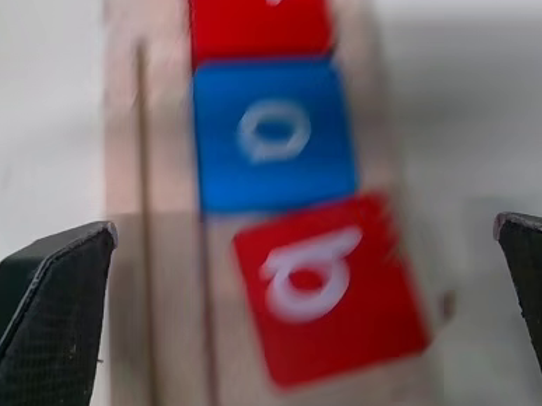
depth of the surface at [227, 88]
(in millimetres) 118 mm or so.
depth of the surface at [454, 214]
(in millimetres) 122 mm or so.
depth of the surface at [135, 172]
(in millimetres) 117 mm or so.
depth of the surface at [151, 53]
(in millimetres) 124 mm or so.
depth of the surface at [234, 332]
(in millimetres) 109 mm or so.
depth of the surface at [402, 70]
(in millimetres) 133 mm or so.
